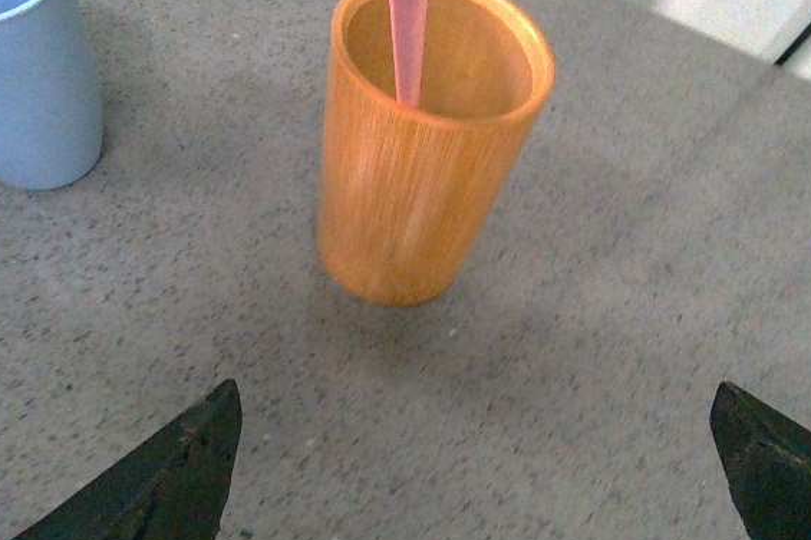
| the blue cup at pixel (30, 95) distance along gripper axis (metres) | 0.139 |
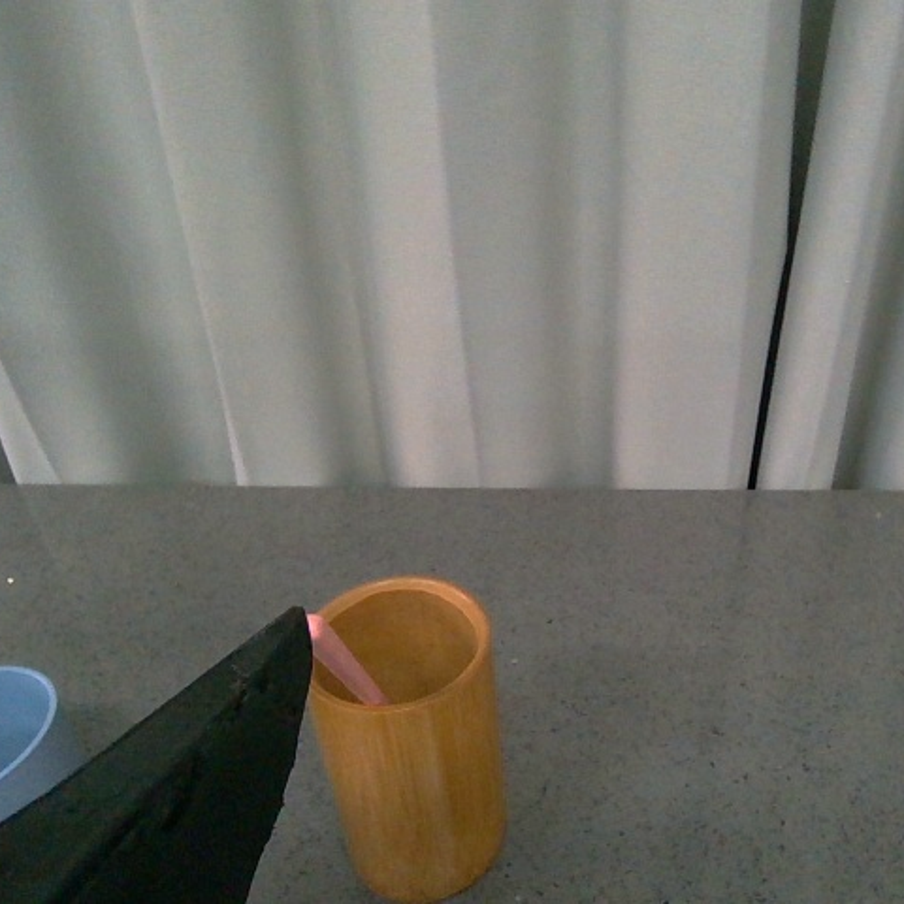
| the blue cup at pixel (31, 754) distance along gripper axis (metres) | 0.112 |
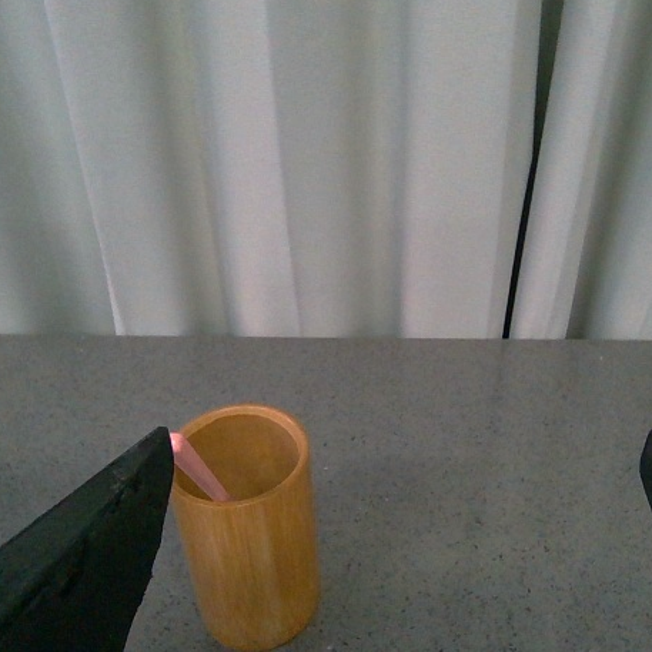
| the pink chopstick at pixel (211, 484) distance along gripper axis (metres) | 0.107 |
